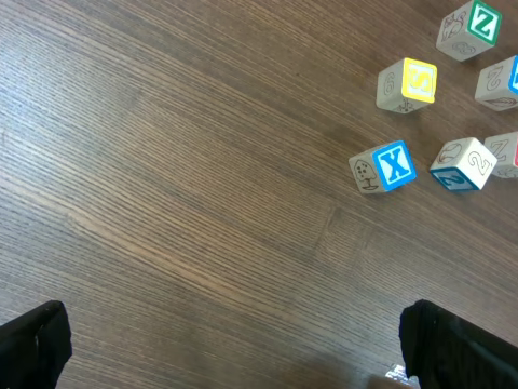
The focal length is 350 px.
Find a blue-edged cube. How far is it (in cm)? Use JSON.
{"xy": [394, 165], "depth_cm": 24.8}
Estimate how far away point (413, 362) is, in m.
0.095
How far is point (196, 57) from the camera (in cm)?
24.9
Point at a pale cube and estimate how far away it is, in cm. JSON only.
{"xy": [479, 163], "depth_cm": 26.9}
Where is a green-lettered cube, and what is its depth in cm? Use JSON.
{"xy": [484, 22], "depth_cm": 28.0}
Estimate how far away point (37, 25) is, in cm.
22.4
